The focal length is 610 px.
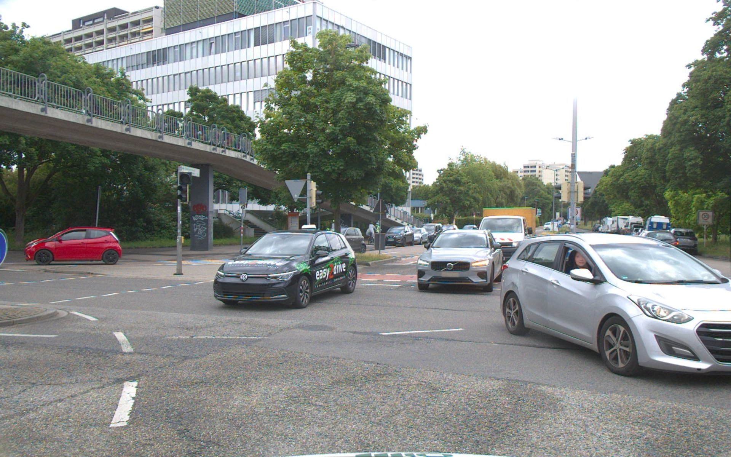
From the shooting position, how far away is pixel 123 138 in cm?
2698

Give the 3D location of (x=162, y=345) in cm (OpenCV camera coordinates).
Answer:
(-267, 146, 782)

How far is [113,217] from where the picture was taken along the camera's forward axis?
39.4 m

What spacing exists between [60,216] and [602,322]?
43335 millimetres

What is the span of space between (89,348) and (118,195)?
37149 millimetres

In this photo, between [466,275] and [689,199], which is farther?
[689,199]

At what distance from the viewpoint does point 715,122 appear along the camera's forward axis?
34.0 m

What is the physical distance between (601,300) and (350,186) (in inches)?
746

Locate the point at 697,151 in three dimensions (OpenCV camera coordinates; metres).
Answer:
(21.82, -4.69, 41.20)

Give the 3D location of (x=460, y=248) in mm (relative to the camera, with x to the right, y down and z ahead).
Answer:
(2212, 567, 15353)

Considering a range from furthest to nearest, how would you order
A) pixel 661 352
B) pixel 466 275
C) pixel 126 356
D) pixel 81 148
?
1. pixel 81 148
2. pixel 466 275
3. pixel 126 356
4. pixel 661 352

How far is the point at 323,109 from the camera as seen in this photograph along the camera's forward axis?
23.3 metres

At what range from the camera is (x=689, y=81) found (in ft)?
118

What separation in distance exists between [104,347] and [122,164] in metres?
33.2

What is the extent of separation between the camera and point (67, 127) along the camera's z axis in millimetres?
24230

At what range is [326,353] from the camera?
7526 millimetres

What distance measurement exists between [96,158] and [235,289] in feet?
79.7

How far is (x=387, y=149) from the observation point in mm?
28007

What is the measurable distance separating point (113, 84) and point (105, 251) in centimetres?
1473

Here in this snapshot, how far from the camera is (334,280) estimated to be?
13.2 meters

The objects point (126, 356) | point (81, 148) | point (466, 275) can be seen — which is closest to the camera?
point (126, 356)

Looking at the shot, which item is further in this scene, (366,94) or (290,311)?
(366,94)

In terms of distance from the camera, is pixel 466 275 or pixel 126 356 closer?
pixel 126 356
